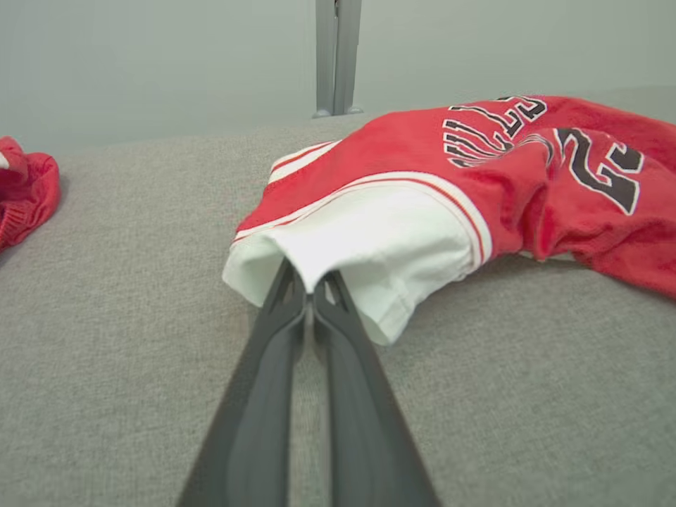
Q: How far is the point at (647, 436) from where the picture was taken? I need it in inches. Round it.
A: 7 inches
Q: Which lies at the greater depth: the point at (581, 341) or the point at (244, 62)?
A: the point at (244, 62)
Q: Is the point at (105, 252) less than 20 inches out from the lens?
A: yep
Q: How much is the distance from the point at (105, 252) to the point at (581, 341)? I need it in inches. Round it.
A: 11 inches
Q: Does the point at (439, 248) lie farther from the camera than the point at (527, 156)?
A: nope
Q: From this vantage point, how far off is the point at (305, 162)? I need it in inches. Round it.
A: 10 inches
